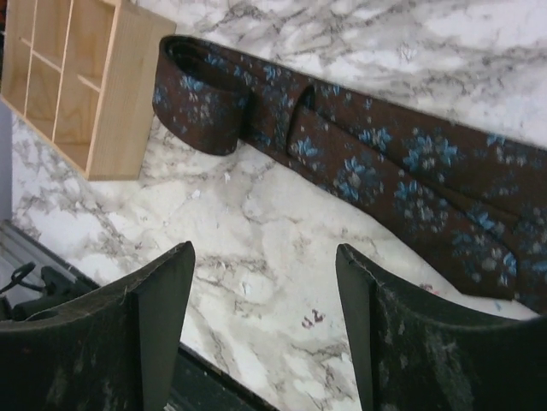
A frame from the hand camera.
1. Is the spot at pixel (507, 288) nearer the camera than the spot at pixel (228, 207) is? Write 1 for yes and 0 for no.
1
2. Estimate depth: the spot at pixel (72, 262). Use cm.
~46.2 cm
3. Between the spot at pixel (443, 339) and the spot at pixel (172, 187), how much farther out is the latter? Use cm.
~27.3 cm
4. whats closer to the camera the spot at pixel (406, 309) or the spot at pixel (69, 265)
the spot at pixel (406, 309)
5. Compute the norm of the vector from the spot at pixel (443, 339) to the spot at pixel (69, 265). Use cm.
~52.8 cm
